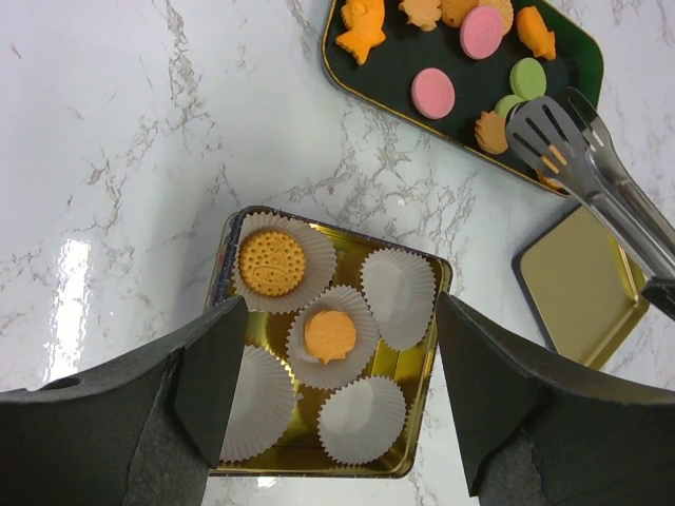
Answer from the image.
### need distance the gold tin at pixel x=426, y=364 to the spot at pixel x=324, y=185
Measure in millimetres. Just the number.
165

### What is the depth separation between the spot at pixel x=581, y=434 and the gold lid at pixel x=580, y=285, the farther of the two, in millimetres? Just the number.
414

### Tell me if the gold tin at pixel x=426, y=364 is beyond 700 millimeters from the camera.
No.

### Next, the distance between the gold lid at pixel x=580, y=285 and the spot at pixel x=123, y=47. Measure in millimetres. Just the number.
496

